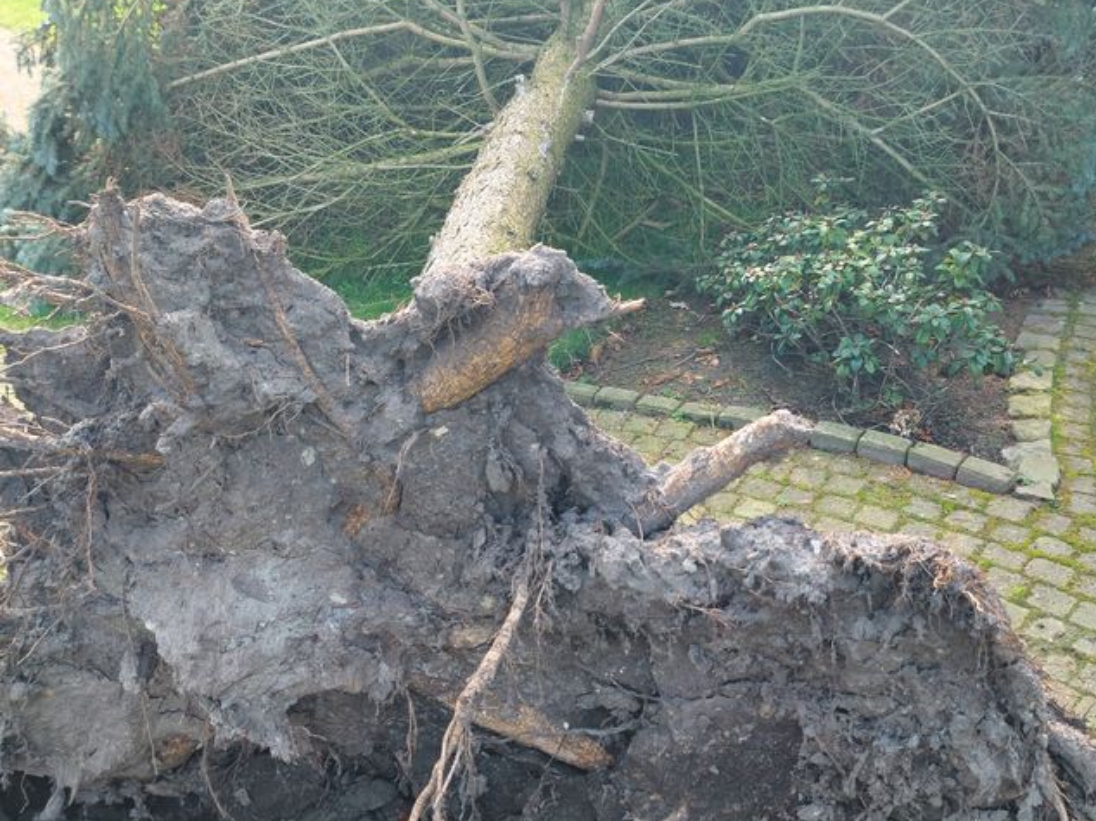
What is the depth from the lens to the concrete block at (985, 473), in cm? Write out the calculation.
Edges: (957, 469), (1015, 487)
True size parallel to the image plane ≈ 26.1 cm
Apparent size = √((1015 − 957)² + (487 − 469)²) = 61 px
Focal length ≈ 1150 px
Distance from the camera = focal length × true size ÷ apparent size = 1150 × 26.1 ÷ 61 = 492.0 cm
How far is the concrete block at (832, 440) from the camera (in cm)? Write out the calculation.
Edges: (811, 433), (858, 443)
True size parallel to the image plane ≈ 22.1 cm
Apparent size = √((858 − 811)² + (443 − 433)²) = 48 px
Distance from the camera = focal length × true size ÷ apparent size = 1150 × 22.1 ÷ 48 = 529.5 cm
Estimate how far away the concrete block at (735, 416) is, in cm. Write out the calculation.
Edges: (716, 414), (760, 417)
True size parallel to the image plane ≈ 20.5 cm
Apparent size = √((760 − 716)² + (417 − 414)²) = 44 px
Distance from the camera = focal length × true size ÷ apparent size = 1150 × 20.5 ÷ 44 = 535.8 cm
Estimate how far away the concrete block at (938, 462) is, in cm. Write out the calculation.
Edges: (907, 454), (958, 468)
True size parallel to the image plane ≈ 23.1 cm
Apparent size = √((958 − 907)² + (468 − 454)²) = 53 px
Distance from the camera = focal length × true size ÷ apparent size = 1150 × 23.1 ÷ 53 = 501.2 cm
